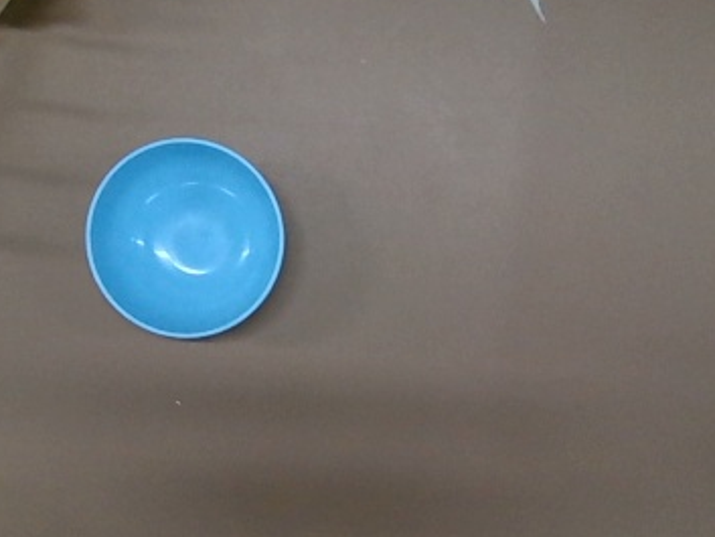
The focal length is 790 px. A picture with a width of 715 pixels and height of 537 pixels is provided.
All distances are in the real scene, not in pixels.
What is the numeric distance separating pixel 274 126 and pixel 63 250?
18.0 centimetres

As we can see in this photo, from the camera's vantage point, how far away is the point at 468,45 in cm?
57.0

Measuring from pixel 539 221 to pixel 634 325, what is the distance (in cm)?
10.3

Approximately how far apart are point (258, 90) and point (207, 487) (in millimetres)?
295

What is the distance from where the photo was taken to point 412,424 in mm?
579

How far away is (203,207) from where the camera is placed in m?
0.56

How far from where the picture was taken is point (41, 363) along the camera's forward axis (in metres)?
0.58

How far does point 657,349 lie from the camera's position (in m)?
0.58

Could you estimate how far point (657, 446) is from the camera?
580 millimetres

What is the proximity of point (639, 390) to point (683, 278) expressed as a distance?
0.287 feet

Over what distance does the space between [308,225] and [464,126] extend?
0.13m

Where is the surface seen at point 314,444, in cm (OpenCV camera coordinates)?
(-3.2, 13.1, 57.9)

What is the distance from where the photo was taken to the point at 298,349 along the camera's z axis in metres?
0.58

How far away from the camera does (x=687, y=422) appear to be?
1.902 feet

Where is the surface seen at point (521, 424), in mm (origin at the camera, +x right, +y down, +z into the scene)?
(121, 116, 579)

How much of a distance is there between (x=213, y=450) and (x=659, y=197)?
0.38 metres

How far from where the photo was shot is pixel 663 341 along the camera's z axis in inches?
22.75

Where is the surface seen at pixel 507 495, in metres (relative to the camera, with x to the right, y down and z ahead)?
(0.111, 0.169, 0.581)
